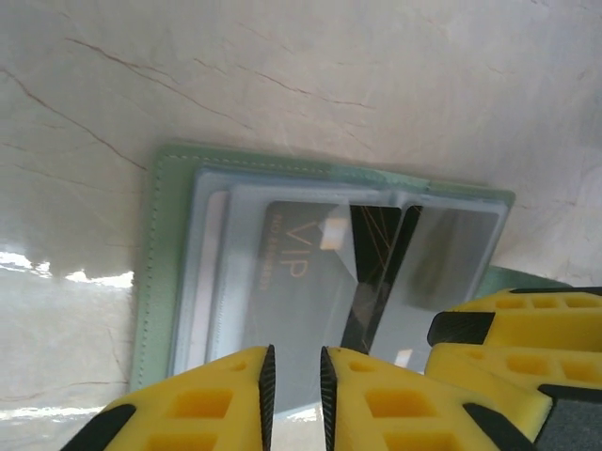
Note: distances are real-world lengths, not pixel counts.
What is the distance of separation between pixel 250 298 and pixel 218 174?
41 millimetres

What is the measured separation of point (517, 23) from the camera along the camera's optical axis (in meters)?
0.142

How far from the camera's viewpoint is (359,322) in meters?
0.149

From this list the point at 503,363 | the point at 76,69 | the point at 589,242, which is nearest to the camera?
the point at 76,69

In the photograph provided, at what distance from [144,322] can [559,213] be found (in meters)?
0.223

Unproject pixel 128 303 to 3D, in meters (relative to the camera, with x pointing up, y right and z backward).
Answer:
(-0.024, -0.052, -0.113)

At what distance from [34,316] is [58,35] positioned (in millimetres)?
74

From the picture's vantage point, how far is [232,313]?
0.389 ft

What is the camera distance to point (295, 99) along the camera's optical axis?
4.45 inches

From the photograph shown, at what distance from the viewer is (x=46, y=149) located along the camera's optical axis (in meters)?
0.089

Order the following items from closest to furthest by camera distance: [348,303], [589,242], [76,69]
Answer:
1. [76,69]
2. [348,303]
3. [589,242]

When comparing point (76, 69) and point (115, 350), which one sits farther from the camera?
point (115, 350)

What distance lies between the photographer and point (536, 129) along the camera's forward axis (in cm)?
17.1

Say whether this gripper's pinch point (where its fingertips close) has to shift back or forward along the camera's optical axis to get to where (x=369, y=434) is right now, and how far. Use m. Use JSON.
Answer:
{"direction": "back", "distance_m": 0.039}

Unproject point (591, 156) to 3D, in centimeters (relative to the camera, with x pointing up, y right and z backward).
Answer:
(3.9, 16.3, -20.2)

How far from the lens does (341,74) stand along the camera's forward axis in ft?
0.383

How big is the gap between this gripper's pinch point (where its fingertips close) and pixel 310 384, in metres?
0.062

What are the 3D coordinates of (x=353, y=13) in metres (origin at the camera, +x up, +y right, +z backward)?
(0.065, 0.017, -0.111)

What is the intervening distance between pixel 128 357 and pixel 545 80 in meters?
0.201

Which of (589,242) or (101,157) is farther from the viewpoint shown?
(589,242)

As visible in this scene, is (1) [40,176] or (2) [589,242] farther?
(2) [589,242]

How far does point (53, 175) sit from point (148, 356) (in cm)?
6.6

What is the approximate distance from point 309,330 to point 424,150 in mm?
82

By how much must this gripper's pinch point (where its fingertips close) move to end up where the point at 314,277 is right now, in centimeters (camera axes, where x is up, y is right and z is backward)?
(1.8, 0.6, -3.2)

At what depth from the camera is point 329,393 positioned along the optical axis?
0.257 feet

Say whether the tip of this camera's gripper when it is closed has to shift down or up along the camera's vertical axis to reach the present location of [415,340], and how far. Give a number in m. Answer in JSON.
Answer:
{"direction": "down", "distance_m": 0.020}

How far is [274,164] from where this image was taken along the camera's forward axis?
11.7 cm
